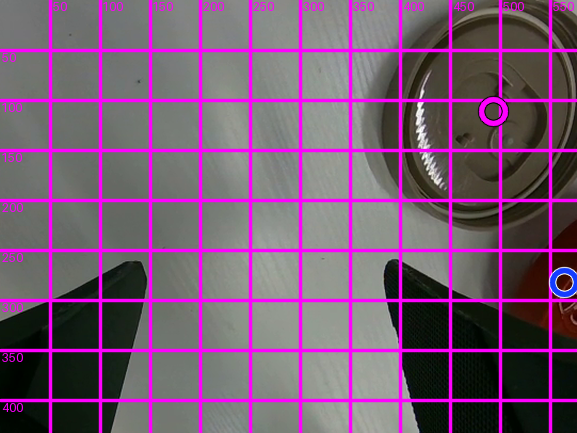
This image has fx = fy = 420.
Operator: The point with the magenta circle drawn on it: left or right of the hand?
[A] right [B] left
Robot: [A]
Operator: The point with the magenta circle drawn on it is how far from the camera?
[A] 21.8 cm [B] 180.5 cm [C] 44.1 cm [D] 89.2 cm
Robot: [A]
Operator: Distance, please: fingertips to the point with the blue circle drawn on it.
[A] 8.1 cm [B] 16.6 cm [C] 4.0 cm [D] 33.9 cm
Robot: [B]
